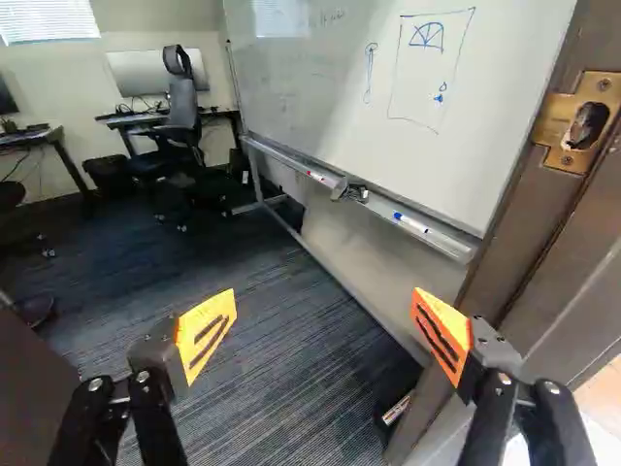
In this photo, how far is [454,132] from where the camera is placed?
1.750 feet

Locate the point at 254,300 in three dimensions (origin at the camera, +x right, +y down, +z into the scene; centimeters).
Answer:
(-37.1, 33.7, 132.4)

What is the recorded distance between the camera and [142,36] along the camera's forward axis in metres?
2.128

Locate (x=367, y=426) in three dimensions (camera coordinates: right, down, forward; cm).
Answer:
(17.5, 67.7, 83.5)

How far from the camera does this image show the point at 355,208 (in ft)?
3.783

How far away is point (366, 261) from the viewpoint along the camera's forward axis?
3.945ft

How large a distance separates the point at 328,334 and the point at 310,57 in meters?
1.186

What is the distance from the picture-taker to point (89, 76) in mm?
2065

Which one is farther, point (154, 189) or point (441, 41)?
point (154, 189)

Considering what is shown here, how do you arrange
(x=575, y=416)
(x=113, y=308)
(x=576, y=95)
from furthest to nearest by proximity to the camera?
(x=113, y=308)
(x=576, y=95)
(x=575, y=416)

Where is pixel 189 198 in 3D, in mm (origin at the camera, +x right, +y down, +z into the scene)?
(-1215, -404, 2159)

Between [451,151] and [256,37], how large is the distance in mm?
1191

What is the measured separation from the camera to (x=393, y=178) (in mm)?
731

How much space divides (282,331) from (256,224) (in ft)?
3.564

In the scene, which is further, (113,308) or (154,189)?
(154,189)

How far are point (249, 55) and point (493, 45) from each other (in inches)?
51.69

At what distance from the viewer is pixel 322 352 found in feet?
3.484

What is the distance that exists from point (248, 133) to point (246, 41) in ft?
1.895

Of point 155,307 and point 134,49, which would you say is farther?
point 134,49

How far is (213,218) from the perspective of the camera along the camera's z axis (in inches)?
82.10

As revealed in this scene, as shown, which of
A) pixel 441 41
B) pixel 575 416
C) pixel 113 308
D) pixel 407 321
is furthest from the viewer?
pixel 113 308

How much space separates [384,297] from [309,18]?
3.830 ft

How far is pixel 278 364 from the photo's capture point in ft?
3.361
